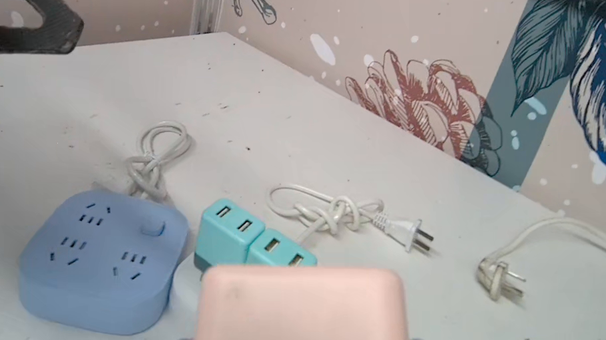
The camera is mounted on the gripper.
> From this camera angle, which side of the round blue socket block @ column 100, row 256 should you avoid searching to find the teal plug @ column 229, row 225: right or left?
Left.
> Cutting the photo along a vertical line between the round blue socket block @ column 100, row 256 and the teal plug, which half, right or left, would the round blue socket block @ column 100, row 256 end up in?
Left.
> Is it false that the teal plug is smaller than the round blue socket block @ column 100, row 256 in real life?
No.
